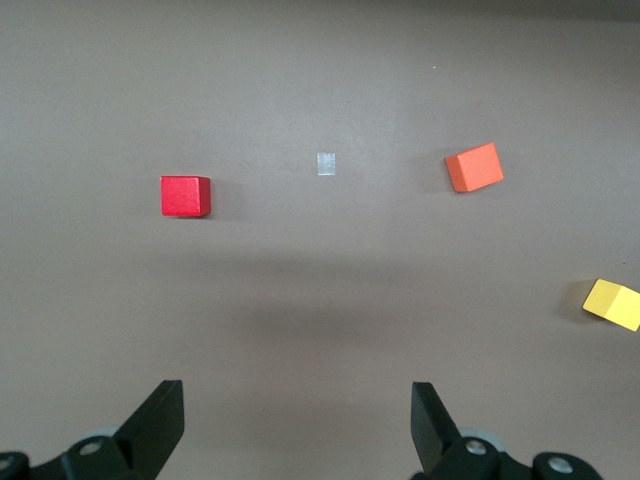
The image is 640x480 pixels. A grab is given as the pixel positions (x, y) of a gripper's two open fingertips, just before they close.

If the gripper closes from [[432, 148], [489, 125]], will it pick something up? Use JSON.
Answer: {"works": false, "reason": "misses"}

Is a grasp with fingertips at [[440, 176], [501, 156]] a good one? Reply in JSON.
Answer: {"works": true}

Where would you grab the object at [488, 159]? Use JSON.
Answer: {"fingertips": [[469, 138], [473, 197]]}

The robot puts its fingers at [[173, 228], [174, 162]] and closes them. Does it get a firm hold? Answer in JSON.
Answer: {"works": true}

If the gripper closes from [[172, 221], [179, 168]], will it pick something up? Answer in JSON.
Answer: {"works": true}

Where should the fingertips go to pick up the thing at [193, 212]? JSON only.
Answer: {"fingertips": [[193, 224], [199, 167]]}

